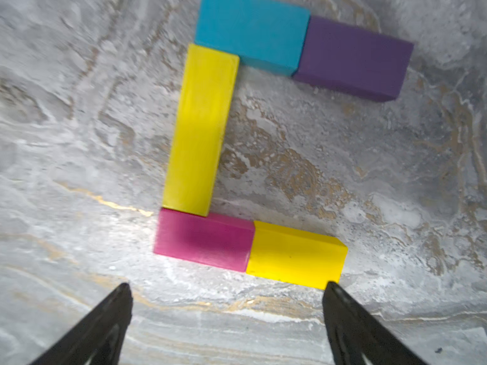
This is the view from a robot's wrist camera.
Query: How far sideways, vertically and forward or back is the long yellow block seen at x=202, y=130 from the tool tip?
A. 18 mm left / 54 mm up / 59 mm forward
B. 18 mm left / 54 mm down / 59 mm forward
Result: A
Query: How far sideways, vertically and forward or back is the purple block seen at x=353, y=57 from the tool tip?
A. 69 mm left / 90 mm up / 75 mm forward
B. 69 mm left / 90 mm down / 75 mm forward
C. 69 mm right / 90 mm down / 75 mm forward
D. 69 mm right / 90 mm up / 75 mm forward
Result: D
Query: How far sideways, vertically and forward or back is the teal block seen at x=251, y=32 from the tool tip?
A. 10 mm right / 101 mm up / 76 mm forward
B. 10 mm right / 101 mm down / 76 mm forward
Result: A
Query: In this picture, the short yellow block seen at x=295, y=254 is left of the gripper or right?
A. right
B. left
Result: A
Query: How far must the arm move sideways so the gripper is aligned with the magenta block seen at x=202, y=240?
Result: 19 mm left
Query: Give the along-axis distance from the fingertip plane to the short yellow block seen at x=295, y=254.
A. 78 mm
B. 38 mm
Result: B
